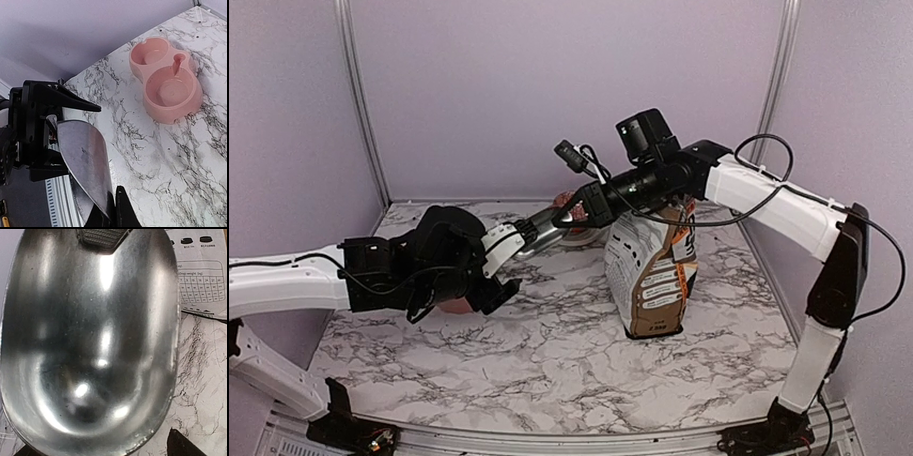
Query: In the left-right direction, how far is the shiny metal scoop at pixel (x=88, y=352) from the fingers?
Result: 1.0cm left
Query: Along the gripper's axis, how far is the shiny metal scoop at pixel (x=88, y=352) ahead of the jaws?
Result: 1.0cm
